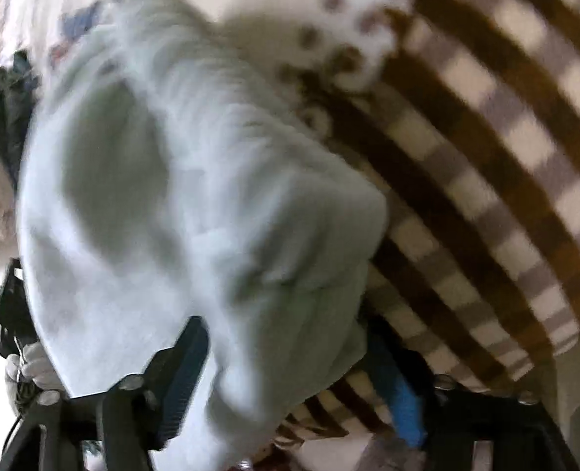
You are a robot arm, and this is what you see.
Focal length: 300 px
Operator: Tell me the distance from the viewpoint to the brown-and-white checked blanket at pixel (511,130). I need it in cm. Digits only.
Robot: 9
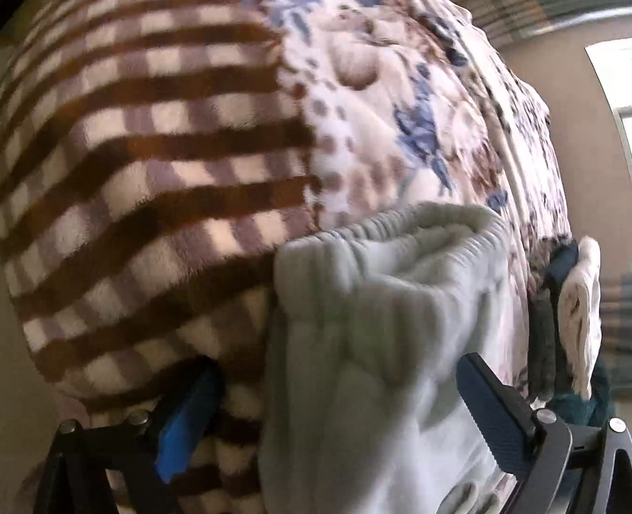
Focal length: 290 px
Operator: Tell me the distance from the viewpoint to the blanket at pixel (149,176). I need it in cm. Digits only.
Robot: 9
